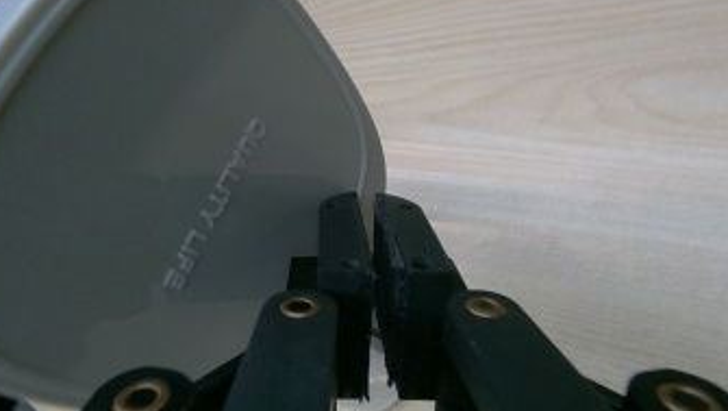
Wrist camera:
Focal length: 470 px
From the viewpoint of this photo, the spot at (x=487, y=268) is 202 mm away.
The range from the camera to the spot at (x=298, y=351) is 61 mm.
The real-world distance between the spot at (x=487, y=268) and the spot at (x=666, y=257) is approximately 62 mm.
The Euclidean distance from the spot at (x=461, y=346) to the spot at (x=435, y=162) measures 179 mm.
